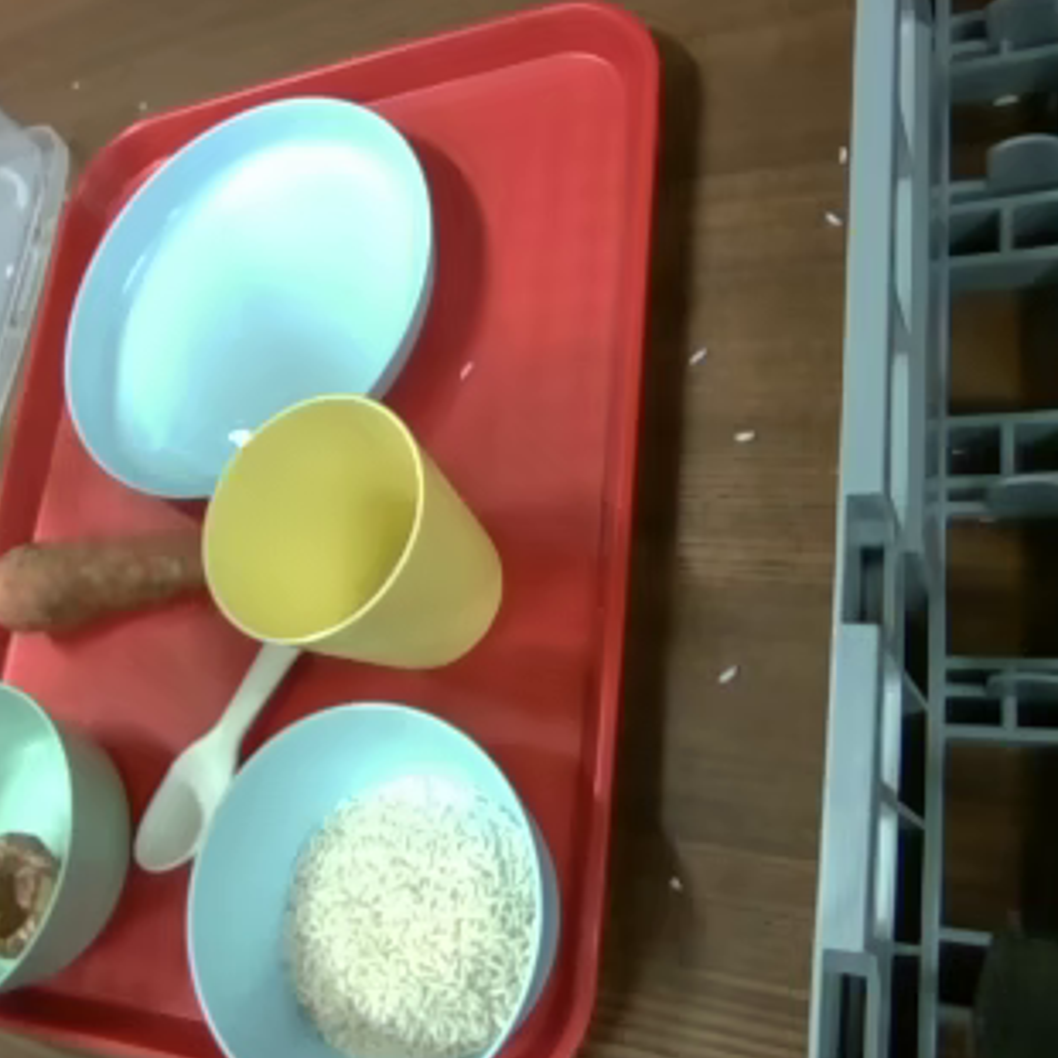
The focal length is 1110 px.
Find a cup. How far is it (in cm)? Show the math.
Location: (349, 558)
Endpoints: (253, 437), (425, 666)
Span in pixels = √((425 - 253)² + (666 - 437)²) = 286 px
Real span ≈ 9.1 cm
Distance = focal length · real span / span in pixels = 1110 · 9.1 / 286 = 35.3 cm
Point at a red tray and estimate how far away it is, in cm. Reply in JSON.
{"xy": [517, 97], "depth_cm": 44.8}
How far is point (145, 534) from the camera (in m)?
0.447
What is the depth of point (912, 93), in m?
0.294
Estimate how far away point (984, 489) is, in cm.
30.9
